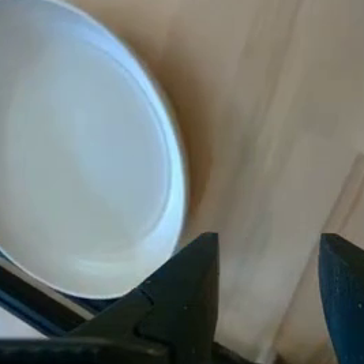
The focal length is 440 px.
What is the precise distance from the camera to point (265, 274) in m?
0.274

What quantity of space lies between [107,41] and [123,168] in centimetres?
8.1

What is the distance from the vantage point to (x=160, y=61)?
0.258m

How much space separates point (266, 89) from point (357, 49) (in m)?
0.051

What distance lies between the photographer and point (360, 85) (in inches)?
8.12

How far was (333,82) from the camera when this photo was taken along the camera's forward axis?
213mm

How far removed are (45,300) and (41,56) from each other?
7.75 inches

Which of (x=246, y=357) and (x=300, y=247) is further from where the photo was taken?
(x=246, y=357)

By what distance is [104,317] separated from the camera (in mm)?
67

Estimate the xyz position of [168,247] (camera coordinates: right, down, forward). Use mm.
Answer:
(-7, 38, 263)

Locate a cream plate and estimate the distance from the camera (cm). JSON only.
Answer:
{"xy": [56, 160], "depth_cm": 32.9}

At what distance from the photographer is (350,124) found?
0.215 metres

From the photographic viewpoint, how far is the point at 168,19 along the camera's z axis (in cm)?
24.6

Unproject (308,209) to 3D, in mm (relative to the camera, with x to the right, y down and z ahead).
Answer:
(72, 15, 244)

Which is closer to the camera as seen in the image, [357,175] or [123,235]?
[357,175]

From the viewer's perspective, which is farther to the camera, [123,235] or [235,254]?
[123,235]

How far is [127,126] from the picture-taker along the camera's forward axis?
0.926 feet

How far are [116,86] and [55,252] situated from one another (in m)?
0.131
